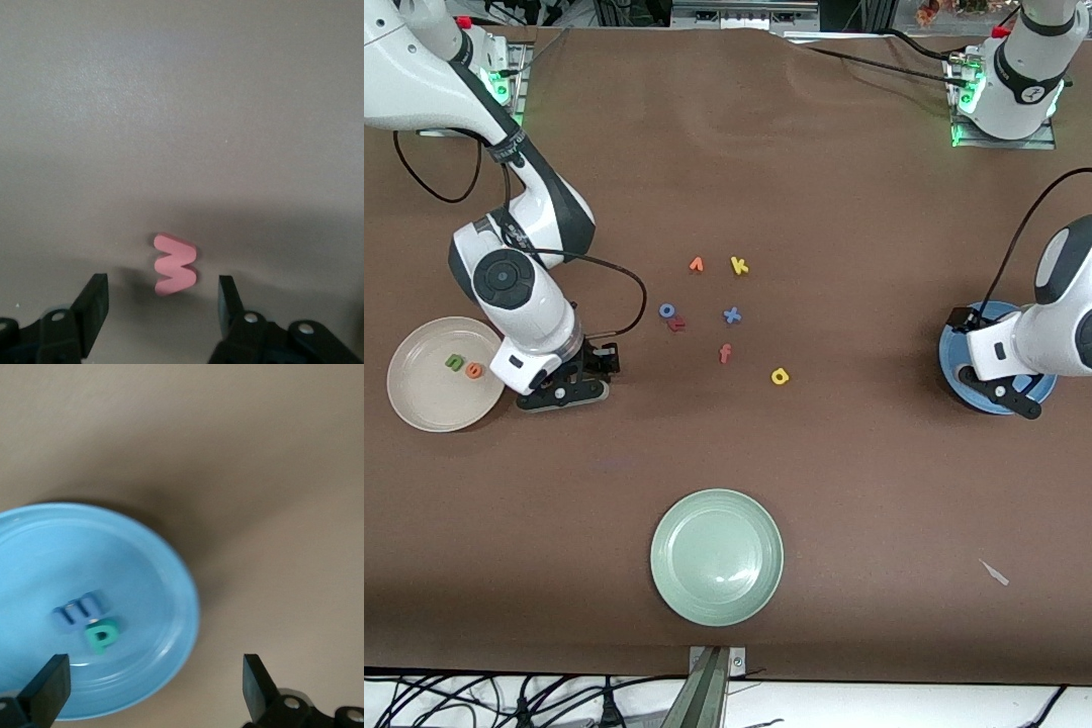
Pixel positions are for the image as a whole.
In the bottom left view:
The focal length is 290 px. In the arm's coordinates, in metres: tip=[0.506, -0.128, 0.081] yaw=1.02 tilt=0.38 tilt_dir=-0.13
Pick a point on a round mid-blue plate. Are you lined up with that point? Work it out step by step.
Round mid-blue plate: at (8, 554)
Where the gripper would land: (146, 584)
Offset right in the picture ≈ -0.098 m
Offset up in the picture ≈ 0.035 m
Picture right, in the arm's axes = (cos(yaw), sin(yaw)) = (cos(1.02), sin(1.02)) = (0.523, 0.852)
Picture up, in the arm's axes = (-sin(yaw), cos(yaw)) = (-0.852, 0.523)
Move = offset right * picture right + offset up * picture up = -0.098 * (0.523, 0.852) + 0.035 * (-0.852, 0.523) = (-0.081, -0.065) m
Target = tip + move = (0.506, -0.128) + (-0.081, -0.065) = (0.425, -0.193) m
Length of the move = sqrt((-0.081)^2 + (-0.065)^2) = 0.104 m
Lined up (within 0.02 m)? 0.104 >= 0.02, so no
